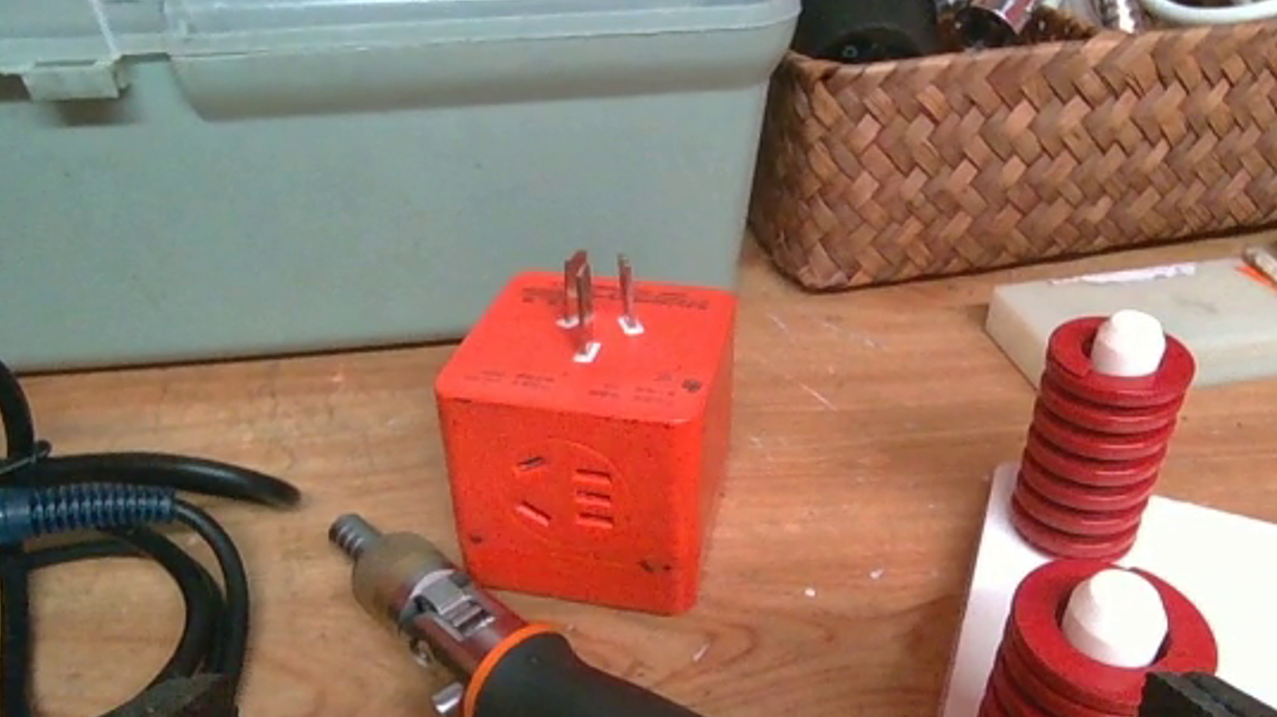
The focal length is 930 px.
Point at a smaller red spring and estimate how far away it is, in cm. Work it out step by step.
Location: (1099, 439)
Opposite edges: (1033, 424), (1161, 460)
Size in pixels = √((1161 - 1033)² + (460 - 424)²) = 133 px
Real size ≈ 2.8 cm
Depth = focal length · real size / size in pixels = 930 · 2.8 / 133 = 19.6 cm
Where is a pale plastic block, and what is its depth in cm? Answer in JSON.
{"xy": [1242, 327], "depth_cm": 29.6}
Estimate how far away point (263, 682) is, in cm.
21.2
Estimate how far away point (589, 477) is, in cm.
20.4
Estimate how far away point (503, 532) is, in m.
0.219
